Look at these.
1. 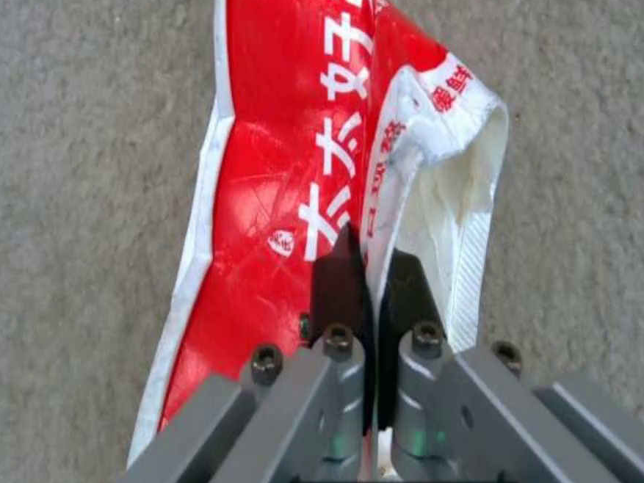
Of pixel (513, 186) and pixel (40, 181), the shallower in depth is pixel (513, 186).
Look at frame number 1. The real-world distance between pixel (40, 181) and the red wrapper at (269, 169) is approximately 3.7 inches.
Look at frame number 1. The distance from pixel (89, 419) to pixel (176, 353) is 1.6 inches.
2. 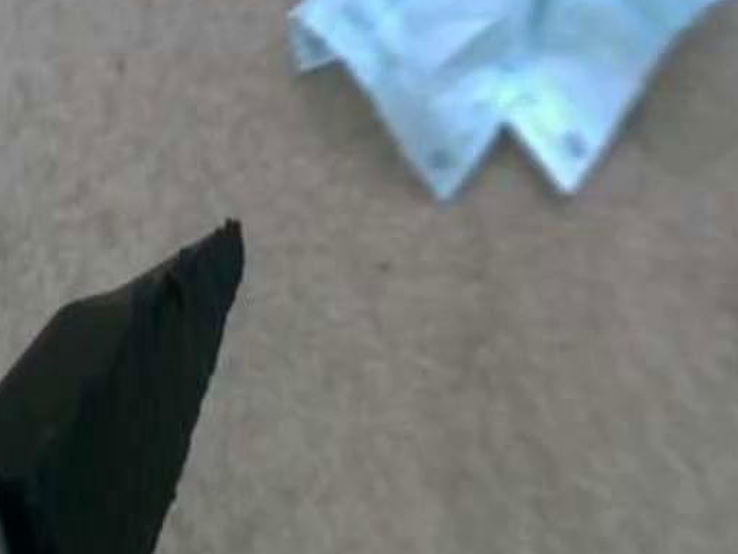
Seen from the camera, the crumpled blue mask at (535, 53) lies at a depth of 8.2 inches.
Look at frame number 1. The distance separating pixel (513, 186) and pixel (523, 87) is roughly 1.1 inches.
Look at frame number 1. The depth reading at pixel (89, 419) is 5.4 inches.
